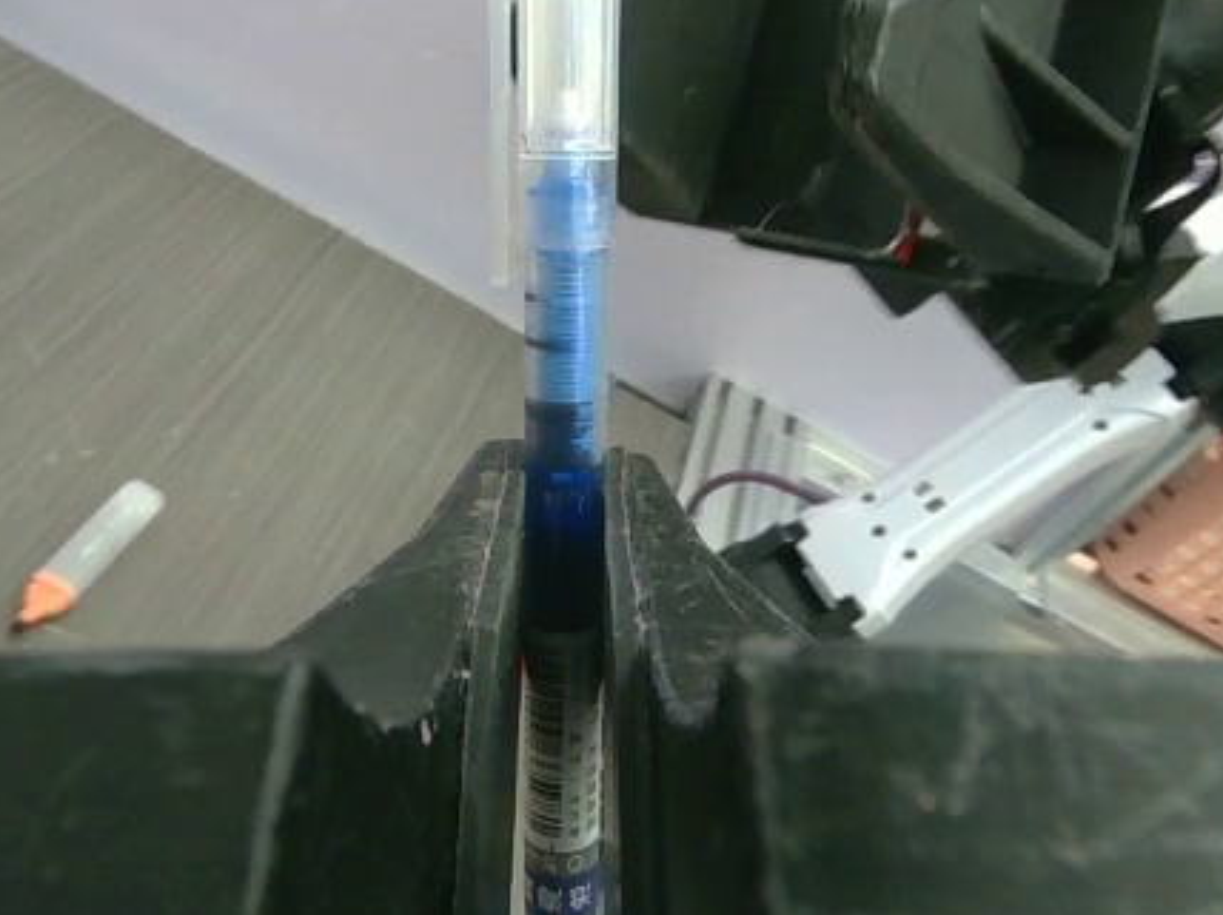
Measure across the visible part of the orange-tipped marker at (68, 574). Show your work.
Actual span ≈ 10.1 cm
Opposite edges: (12, 631), (155, 488)
Span in the image = sqrt((155 - 12)^2 + (631 - 488)^2) = 202 px
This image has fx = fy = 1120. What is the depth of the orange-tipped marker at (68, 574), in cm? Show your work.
Depth = focal length * actual span / span in the image = 1120 * 10.1 / 202 = 56.0 cm
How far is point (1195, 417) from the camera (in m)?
0.527
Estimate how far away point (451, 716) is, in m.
0.068
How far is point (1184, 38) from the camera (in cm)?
25.7
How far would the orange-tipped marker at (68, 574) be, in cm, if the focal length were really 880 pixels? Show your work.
Depth = focal length * actual span / span in the image = 880 * 10.1 / 202 = 44.0 cm
